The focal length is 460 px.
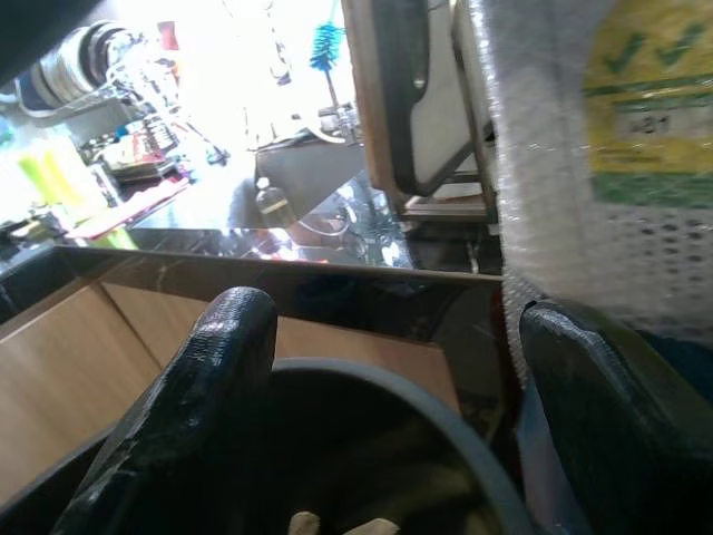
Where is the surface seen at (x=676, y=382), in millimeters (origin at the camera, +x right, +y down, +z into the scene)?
(46, 17, 65)

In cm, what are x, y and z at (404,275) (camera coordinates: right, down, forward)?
(4.7, 0.9, 48.0)

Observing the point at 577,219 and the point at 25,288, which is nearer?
the point at 577,219

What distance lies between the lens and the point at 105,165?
53.89 inches

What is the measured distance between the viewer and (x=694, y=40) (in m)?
0.137

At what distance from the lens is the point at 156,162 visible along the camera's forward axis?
51.62 inches

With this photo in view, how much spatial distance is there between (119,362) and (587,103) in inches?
49.76

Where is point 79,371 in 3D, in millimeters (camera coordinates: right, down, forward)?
(-690, 257, 1097)

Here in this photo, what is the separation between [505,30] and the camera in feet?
0.579

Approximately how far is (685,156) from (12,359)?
1230 millimetres

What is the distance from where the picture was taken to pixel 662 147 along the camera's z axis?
16.0 centimetres

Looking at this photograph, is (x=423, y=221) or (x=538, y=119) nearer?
(x=538, y=119)

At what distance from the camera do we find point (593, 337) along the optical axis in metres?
0.074

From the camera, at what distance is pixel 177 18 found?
1.175 meters

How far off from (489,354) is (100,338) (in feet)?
3.376

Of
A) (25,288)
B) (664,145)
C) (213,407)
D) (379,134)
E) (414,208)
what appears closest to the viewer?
(213,407)

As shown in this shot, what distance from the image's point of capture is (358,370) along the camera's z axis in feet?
0.778

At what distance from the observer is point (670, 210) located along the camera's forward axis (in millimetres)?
171

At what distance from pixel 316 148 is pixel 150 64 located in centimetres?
56.0

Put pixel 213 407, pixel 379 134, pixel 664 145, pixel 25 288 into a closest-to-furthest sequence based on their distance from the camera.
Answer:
pixel 213 407
pixel 664 145
pixel 379 134
pixel 25 288

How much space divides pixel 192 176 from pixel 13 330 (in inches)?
22.16

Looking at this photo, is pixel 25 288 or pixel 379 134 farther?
pixel 25 288

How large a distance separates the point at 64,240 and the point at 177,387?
1.250m
